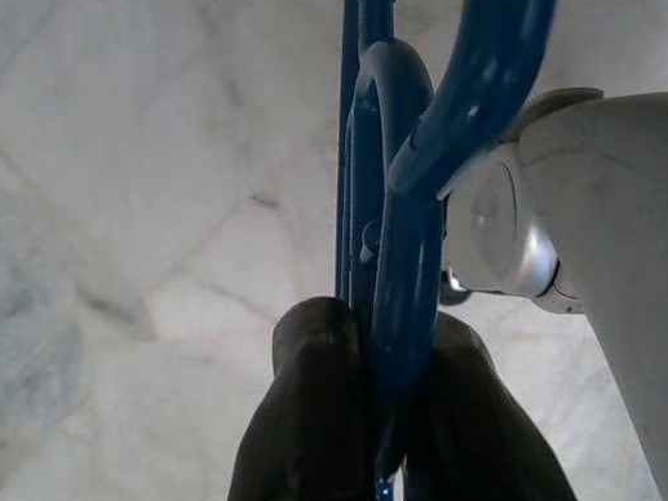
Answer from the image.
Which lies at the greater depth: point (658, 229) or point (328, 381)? point (658, 229)
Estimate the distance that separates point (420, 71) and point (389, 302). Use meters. 0.039 m
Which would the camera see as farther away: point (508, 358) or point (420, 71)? point (508, 358)
